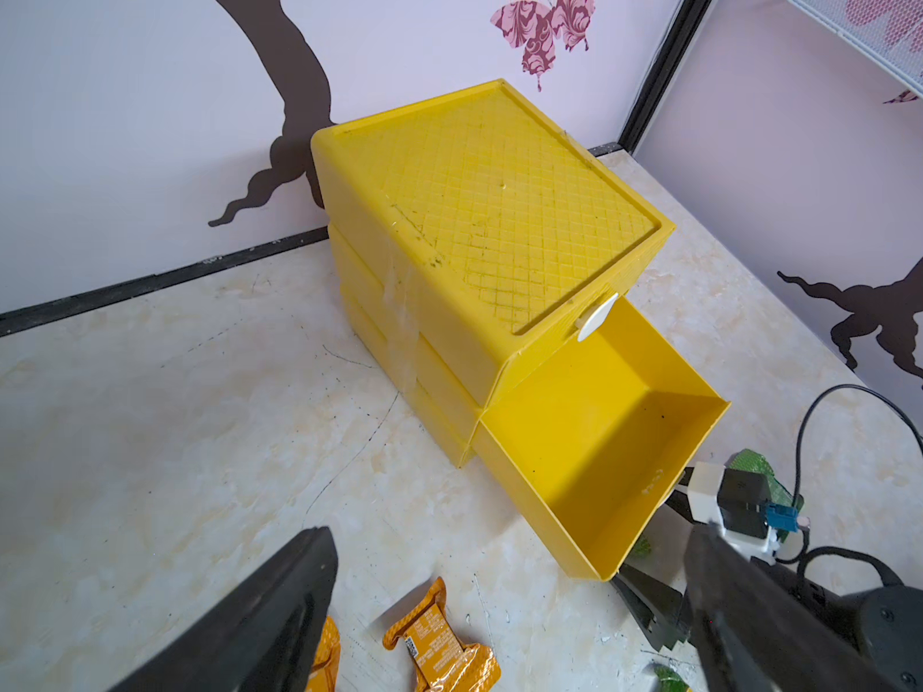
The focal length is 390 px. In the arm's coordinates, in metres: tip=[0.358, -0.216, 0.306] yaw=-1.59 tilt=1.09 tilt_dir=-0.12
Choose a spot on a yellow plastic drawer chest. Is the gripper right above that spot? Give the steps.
Yellow plastic drawer chest: pixel (491, 236)
Where the gripper would land: (435, 597)
Gap right in the picture ~ 0.007 m
Gap up in the picture ~ 0.178 m
Picture right, in the arm's axes = (cos(yaw), sin(yaw)) = (cos(-1.59), sin(-1.59)) = (-0.019, -1.000)
Picture up, in the arm's axes = (-sin(yaw), cos(yaw)) = (1.000, -0.019)
Move = gap right * picture right + gap up * picture up = 0.007 * (-0.019, -1.000) + 0.178 * (1.000, -0.019) = (0.178, -0.010) m
Target = tip + move = (0.358, -0.216) + (0.178, -0.010) = (0.536, -0.226) m
Distance to move = sqrt(0.178**2 + (-0.010)**2) = 0.178 m
Lined up (within 0.02 m)? 0.178 >= 0.02, so no
